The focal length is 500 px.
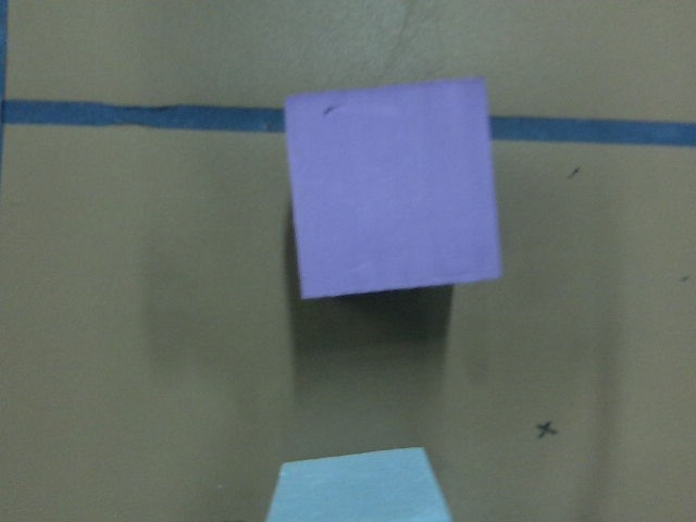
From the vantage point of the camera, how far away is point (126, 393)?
216 millimetres

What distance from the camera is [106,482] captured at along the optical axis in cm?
21.6

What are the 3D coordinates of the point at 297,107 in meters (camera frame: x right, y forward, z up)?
(-0.016, 0.158, 0.048)

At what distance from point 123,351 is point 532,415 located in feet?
0.592

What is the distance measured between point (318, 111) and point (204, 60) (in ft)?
0.300

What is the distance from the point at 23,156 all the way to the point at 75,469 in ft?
0.450

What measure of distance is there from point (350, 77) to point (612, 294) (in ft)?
0.495

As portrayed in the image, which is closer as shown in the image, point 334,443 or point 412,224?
point 412,224

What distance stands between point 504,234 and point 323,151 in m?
0.102

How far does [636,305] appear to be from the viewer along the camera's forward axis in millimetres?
224

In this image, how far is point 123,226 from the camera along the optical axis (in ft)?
0.713

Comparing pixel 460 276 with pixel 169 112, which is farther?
pixel 169 112

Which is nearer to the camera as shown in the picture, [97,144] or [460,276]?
[460,276]

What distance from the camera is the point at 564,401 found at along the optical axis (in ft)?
0.729

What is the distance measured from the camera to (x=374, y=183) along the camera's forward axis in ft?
0.520

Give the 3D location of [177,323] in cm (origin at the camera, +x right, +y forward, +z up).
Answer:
(-7.4, 21.7, -2.8)

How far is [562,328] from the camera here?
22.2cm

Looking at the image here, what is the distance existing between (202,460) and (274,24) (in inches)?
7.60

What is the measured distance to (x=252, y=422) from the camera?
0.218 meters

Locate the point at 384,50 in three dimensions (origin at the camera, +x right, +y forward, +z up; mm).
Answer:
(16, 223, 93)

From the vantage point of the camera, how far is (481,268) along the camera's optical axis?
0.516 ft
